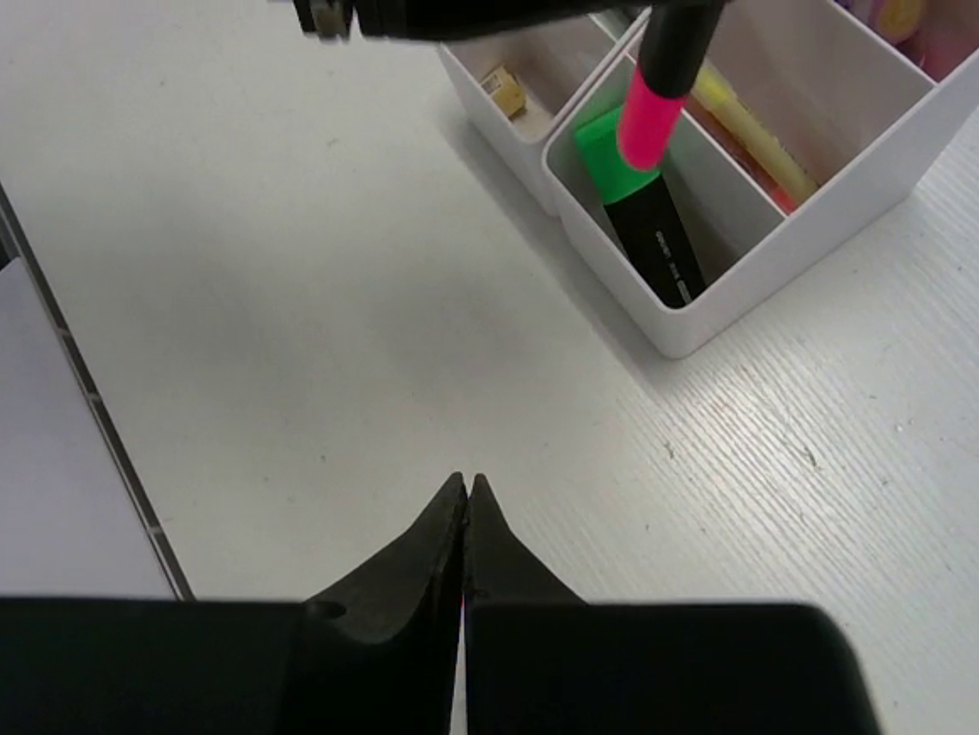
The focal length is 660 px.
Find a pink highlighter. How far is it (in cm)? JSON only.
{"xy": [681, 32], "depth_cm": 16.9}
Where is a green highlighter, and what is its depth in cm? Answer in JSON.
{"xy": [638, 203], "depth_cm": 27.5}
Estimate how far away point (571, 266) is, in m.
0.338
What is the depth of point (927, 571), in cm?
27.4
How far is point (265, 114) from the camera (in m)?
0.406
